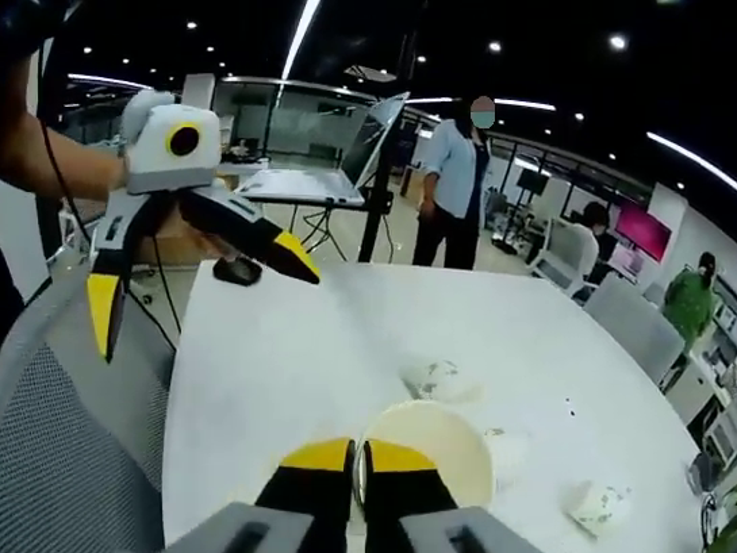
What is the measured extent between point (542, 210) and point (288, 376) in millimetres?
6308

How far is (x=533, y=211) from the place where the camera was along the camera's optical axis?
5.131 m

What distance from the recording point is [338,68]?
4683 millimetres

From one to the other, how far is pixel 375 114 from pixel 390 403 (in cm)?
65.2

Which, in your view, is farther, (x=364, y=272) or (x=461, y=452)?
(x=364, y=272)

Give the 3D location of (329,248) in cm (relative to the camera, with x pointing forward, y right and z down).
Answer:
(276.2, -38.0, -27.9)

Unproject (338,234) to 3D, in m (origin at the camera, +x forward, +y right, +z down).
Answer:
(3.174, -0.330, -0.472)

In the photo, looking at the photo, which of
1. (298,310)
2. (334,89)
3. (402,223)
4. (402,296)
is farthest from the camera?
(334,89)

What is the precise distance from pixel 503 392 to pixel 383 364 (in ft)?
0.670

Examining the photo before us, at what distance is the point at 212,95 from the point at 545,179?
7070 millimetres

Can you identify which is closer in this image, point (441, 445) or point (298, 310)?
point (441, 445)

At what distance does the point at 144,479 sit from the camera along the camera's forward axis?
15.1cm

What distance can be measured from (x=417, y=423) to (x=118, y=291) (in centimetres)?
19.7

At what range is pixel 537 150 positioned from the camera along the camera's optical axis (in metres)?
5.169

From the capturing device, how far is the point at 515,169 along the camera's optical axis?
17.612ft

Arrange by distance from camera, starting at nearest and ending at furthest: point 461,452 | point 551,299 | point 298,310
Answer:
point 461,452 < point 298,310 < point 551,299

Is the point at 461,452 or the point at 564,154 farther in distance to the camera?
the point at 564,154

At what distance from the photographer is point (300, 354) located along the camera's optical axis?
14.69 inches

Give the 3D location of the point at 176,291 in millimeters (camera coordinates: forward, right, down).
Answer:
(1564, -1254, 71)

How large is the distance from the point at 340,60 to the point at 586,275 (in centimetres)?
532.6

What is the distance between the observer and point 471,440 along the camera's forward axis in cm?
11.5

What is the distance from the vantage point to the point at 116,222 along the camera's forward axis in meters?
0.142

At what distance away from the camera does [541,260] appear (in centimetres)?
202.3
